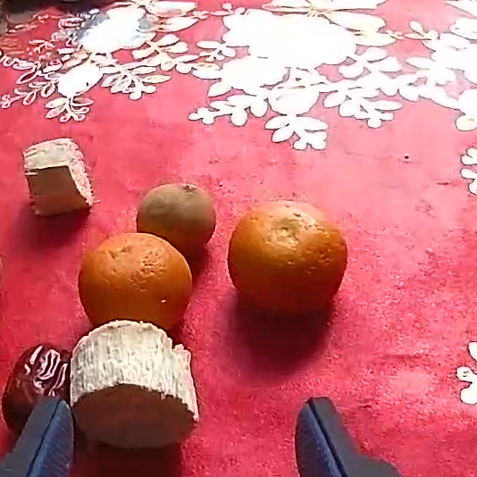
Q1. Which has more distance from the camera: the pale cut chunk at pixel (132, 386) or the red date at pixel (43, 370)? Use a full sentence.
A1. Between the red date at pixel (43, 370) and the pale cut chunk at pixel (132, 386), the greater distance from the camera belongs to the red date.

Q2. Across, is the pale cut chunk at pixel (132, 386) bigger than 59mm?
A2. nope

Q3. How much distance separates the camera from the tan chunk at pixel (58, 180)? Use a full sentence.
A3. The distance between the lens and the tan chunk at pixel (58, 180) is 19.0cm.

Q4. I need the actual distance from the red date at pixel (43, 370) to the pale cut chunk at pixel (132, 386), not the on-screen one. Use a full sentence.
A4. The vector from the red date at pixel (43, 370) to the pale cut chunk at pixel (132, 386) has a length of 3.3cm.

